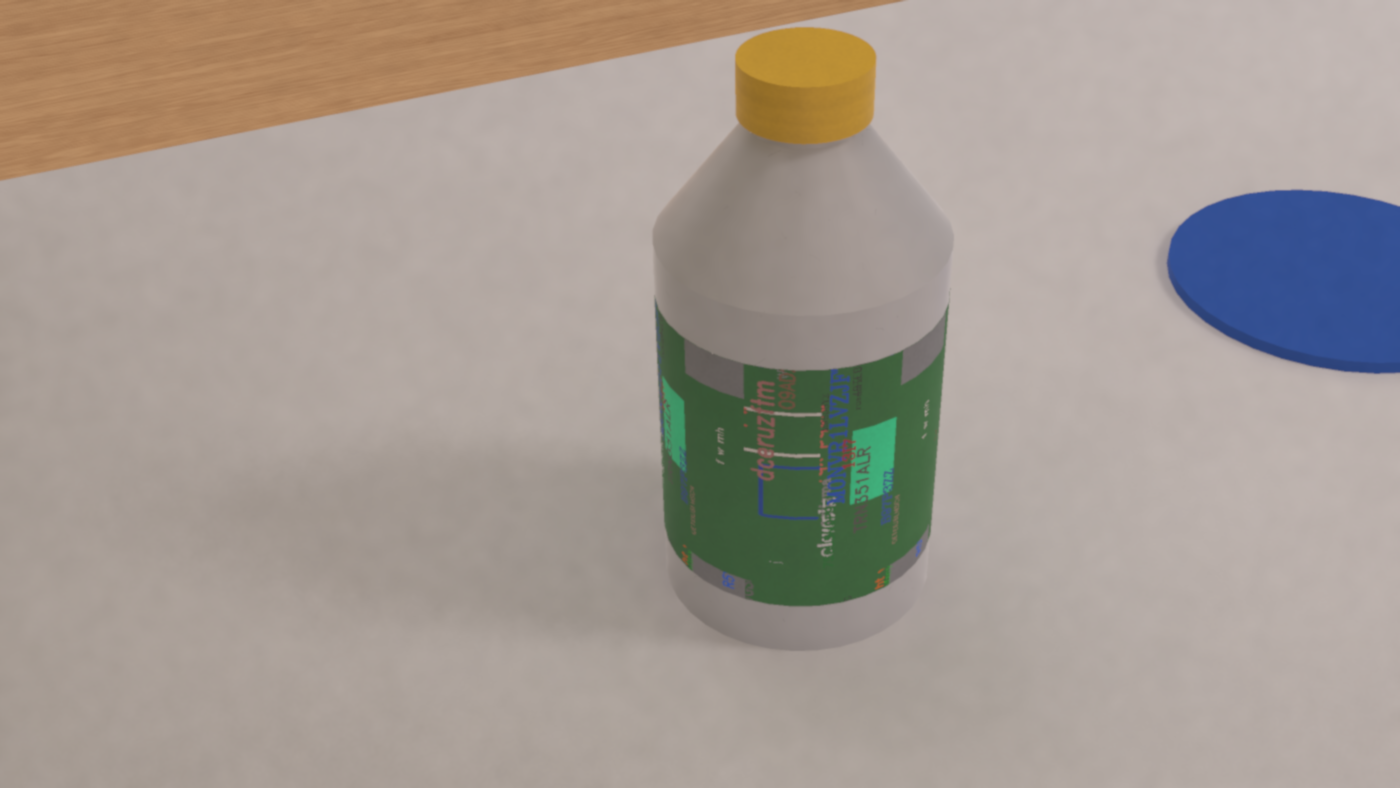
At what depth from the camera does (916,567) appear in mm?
414

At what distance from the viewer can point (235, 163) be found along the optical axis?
0.619 m

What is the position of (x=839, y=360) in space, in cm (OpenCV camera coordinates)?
(3.0, -0.7, 35.8)

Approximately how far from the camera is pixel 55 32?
222.1 centimetres

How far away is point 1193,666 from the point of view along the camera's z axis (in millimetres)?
402

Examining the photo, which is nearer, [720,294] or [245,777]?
[720,294]

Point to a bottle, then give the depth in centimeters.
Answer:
(800,357), 35.7 centimeters

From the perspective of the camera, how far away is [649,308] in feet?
1.752

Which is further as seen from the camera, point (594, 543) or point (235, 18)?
point (235, 18)

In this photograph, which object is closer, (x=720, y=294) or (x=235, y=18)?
(x=720, y=294)

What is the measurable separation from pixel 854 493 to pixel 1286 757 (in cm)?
11.5

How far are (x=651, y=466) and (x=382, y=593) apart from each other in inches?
3.34

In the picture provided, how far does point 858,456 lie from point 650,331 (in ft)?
0.526

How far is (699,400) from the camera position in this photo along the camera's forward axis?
37.5 centimetres

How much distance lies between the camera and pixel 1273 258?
0.543 metres

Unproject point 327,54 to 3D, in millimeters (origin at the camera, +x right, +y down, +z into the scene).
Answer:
(-481, -438, 2147)

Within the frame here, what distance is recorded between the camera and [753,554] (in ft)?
1.289

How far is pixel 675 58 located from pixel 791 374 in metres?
0.353
